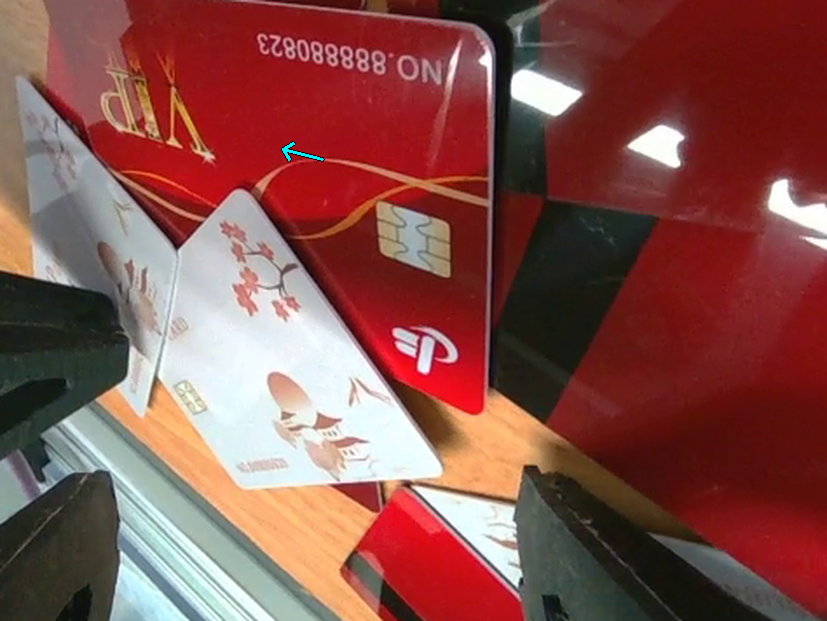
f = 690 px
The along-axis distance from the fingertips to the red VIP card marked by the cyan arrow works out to 2.2 cm.
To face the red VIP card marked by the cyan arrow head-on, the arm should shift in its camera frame up.
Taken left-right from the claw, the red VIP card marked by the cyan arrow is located 0.5 cm to the left.
